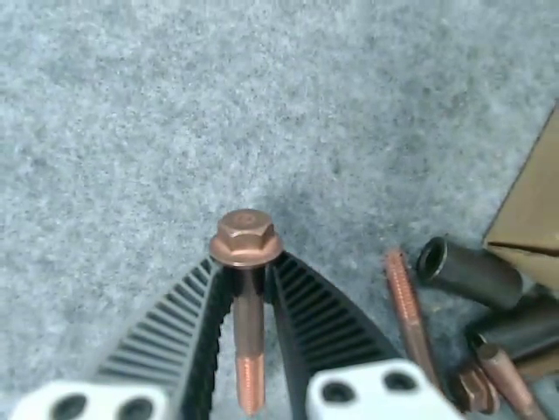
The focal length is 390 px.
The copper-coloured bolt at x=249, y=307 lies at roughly 122 mm from the camera.
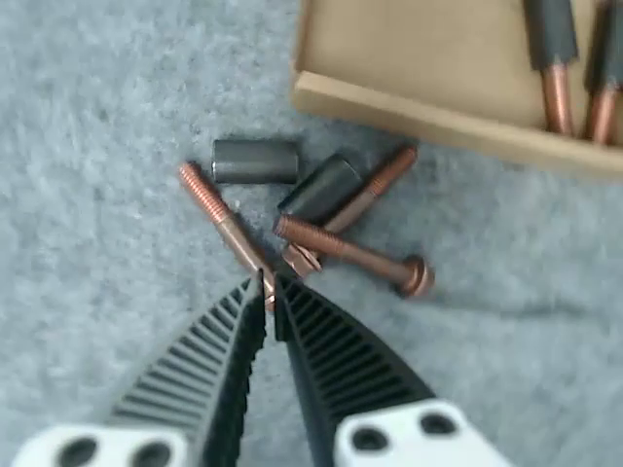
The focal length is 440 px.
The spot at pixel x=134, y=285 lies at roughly 186 mm from the camera.
